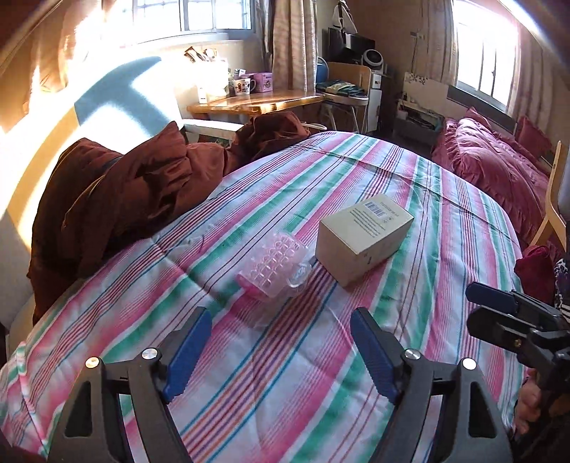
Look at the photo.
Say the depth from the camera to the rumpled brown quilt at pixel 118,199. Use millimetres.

186 millimetres

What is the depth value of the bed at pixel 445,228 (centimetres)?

26.3 centimetres

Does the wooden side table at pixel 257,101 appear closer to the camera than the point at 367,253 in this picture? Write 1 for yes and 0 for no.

0

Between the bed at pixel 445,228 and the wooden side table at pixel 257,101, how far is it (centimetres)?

84.2 centimetres

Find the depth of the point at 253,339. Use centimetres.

17.4 centimetres

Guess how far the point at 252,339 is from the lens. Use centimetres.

17.4 centimetres

